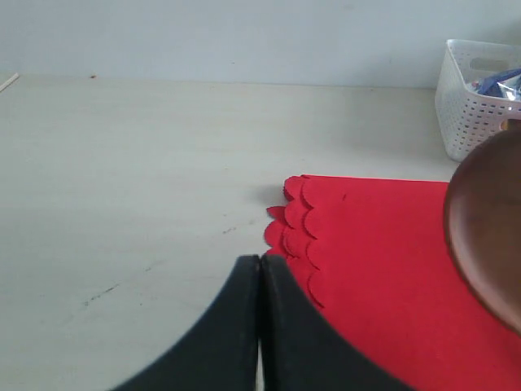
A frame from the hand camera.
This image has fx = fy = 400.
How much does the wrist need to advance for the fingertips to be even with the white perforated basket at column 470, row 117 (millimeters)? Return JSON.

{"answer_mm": 340}

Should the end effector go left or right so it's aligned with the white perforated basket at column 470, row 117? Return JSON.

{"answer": "right"}

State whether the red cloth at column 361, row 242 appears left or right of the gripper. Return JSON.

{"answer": "right"}

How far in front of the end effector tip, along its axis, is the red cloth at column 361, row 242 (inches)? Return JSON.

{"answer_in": 8.4}

